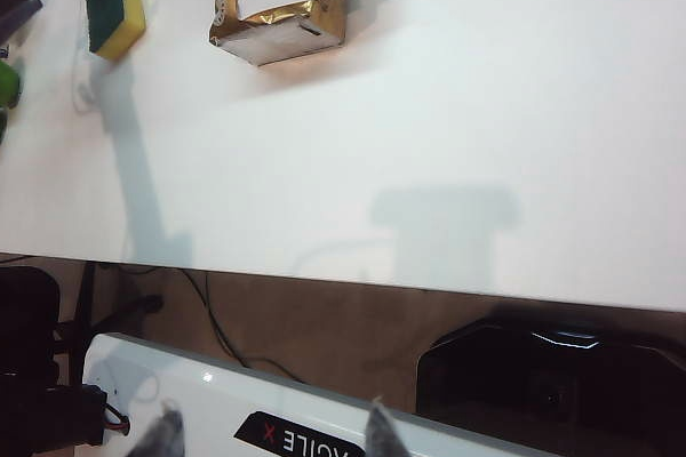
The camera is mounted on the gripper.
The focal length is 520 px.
Prompt: you're the gripper. is the tissue pack less than 200 mm from your fingertips?
Response: No.

